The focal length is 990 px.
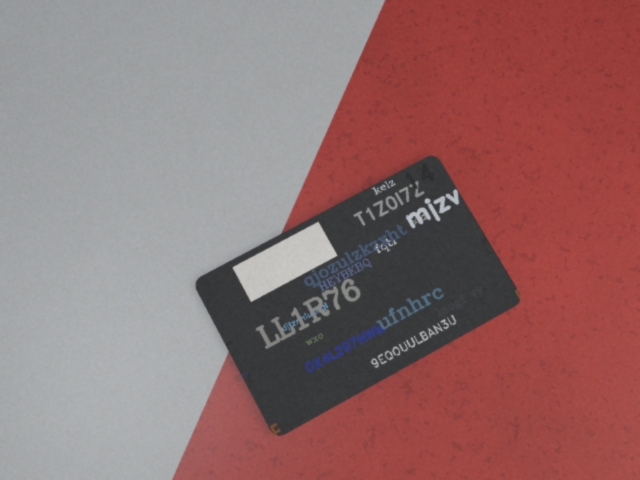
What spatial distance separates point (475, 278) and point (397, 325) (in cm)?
2.8

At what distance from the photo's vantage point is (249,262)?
301 millimetres

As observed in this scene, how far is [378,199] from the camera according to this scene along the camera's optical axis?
0.306m

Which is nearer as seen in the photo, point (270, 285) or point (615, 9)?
point (270, 285)

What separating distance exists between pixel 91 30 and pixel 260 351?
0.387 ft

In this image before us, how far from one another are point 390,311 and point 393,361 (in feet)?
0.050

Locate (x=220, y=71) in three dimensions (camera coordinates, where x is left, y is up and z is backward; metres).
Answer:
(0.032, 0.054, -0.316)

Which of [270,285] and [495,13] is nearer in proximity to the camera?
[270,285]

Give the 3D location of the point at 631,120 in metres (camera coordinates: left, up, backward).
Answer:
(-0.099, 0.038, -0.314)

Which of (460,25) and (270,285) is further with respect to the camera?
(460,25)

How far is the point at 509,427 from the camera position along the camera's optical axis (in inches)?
11.52

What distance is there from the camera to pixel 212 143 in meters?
0.311

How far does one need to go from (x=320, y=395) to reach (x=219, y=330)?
0.036m

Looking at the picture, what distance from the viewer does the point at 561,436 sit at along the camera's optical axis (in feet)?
0.959

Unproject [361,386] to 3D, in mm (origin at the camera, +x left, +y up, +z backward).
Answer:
(-12, -44, -293)

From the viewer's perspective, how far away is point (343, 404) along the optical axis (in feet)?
0.963

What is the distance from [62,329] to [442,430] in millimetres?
118

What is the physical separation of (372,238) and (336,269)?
15 mm

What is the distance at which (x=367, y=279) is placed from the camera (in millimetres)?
301

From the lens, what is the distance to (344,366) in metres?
0.295

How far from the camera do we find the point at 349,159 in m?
0.311
